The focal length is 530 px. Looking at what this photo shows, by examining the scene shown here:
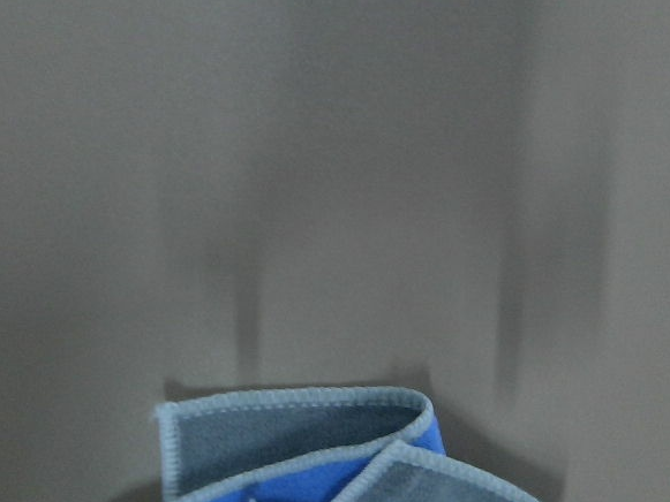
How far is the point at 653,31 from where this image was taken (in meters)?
0.190

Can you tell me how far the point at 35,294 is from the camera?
190 mm

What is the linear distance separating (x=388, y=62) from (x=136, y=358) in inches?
5.49

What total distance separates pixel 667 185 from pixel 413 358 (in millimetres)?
114

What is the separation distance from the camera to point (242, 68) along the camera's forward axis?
0.184 metres

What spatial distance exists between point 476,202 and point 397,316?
0.051 metres

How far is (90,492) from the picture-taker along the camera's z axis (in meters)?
0.200

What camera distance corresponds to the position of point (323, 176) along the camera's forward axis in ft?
0.624

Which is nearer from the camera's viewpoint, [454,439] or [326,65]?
[326,65]

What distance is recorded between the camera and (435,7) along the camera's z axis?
18.5 cm

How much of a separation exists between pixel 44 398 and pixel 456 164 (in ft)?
0.566

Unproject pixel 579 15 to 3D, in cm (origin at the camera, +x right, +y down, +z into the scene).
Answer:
(8.7, -8.4, 18.8)

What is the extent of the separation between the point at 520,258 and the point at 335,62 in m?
0.098

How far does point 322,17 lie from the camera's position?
183mm

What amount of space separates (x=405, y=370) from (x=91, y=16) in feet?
0.547

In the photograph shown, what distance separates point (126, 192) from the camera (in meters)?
0.187

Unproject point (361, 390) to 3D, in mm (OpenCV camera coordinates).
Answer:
(10, 52, 197)

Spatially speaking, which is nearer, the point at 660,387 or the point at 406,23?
the point at 406,23

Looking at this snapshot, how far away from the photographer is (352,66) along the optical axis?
0.609 ft

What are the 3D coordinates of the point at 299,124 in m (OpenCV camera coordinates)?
(-0.013, -0.045, 0.187)
